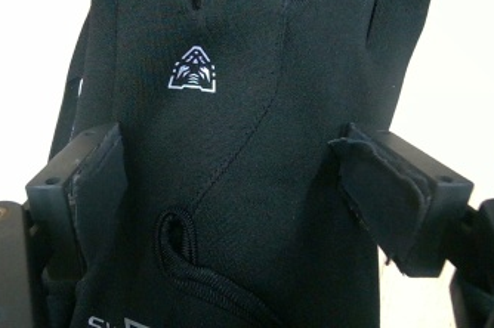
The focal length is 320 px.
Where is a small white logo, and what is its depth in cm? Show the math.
Pixel: (193, 76)
Edge pixels: (192, 87), (196, 46)
Apparent size = √((196 - 192)² + (87 - 46)²) = 41 px
Actual size ≈ 1.2 cm
Depth = focal length × actual size / apparent size = 320 × 1.2 / 41 = 9.4 cm
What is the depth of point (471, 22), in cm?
11.9
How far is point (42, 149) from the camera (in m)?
0.107
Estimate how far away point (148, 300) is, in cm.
9.2
